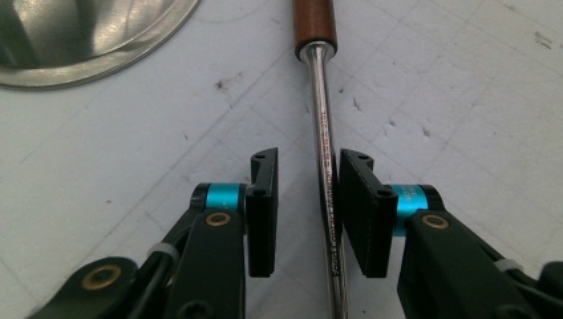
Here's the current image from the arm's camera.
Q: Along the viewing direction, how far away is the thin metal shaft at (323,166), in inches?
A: 3.6
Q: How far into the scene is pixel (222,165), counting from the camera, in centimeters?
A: 11.6
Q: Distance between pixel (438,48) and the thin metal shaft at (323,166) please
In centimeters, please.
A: 8.9
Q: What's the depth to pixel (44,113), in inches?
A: 4.9
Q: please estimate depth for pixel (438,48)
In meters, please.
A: 0.132
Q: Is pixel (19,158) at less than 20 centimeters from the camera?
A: Yes.
